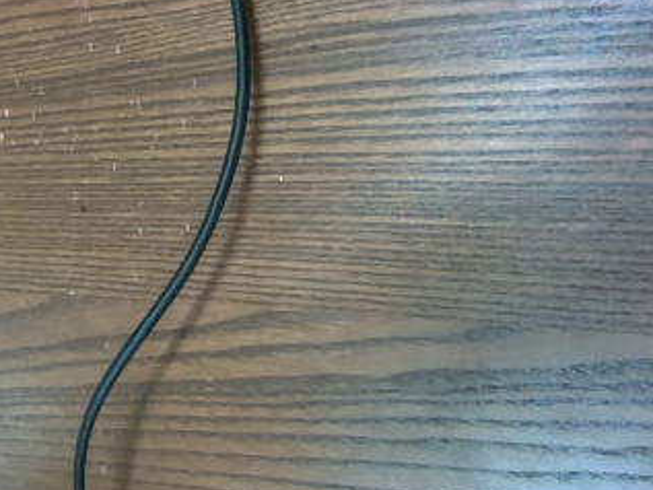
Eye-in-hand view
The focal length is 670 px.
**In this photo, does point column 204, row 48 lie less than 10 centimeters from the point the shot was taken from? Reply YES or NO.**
NO

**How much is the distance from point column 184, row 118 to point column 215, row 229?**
~4.1 centimeters

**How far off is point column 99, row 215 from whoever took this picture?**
~25.9 centimeters

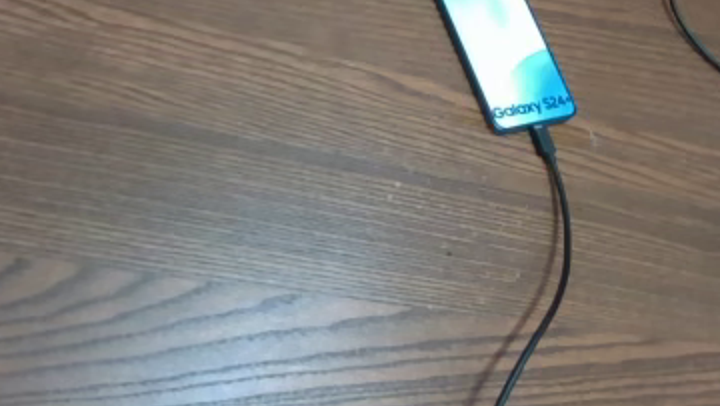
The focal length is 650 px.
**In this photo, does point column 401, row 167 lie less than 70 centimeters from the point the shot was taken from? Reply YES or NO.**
YES

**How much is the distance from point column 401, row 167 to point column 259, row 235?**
~10.5 centimeters

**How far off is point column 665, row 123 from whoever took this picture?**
~51.8 centimeters

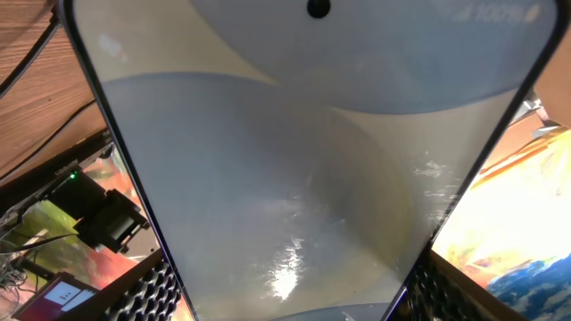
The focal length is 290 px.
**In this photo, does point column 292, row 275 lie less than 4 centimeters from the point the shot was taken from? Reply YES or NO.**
NO

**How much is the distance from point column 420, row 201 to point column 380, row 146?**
~2.0 centimeters

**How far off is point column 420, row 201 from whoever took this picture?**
~7.2 centimeters

